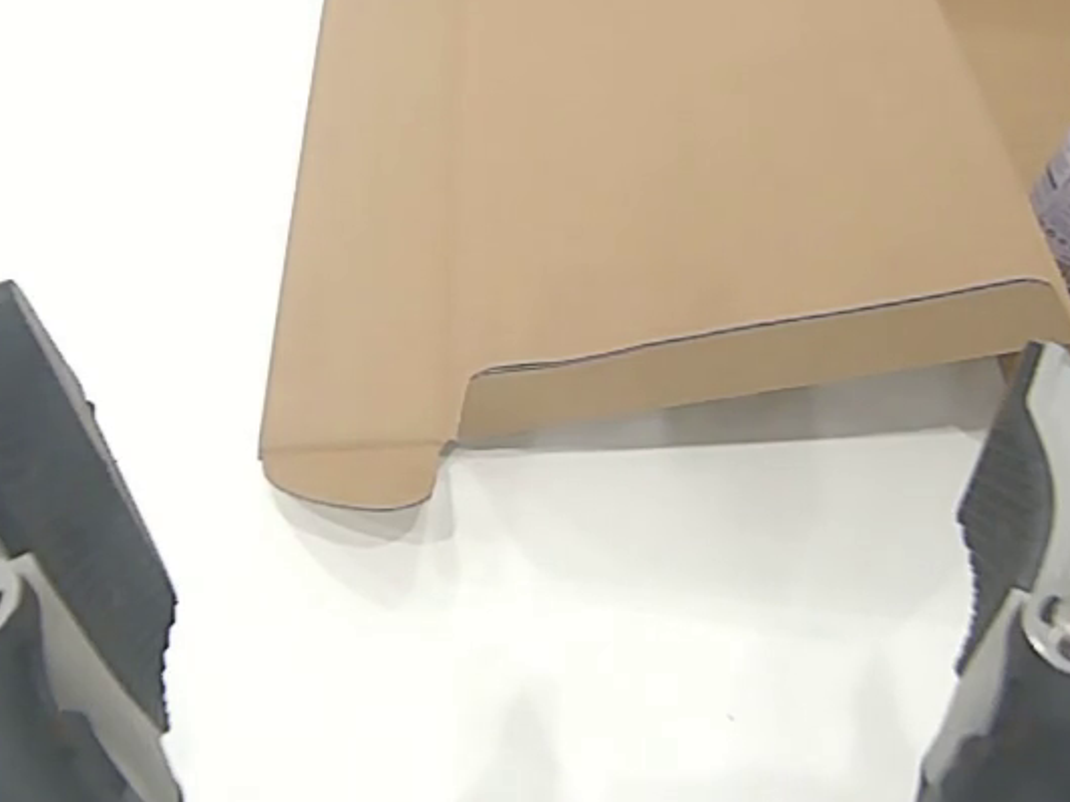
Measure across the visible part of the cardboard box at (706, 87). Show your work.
Real span ≈ 26.7 cm
Opposite edges: (296, 190), (944, 29)
Span in pixels = sqrt((944 - 296)^2 + (190 - 29)^2) = 668 px
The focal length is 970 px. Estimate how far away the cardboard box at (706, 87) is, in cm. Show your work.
Distance from the camera = focal length * real span / span in pixels = 970 * 26.7 / 668 = 38.8 cm
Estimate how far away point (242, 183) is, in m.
0.402
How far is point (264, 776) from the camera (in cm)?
27.2
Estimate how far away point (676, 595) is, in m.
0.308
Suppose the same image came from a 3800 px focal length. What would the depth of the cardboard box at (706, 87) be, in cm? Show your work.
Distance from the camera = focal length * real span / span in pixels = 3800 * 26.7 / 668 = 151.9 cm
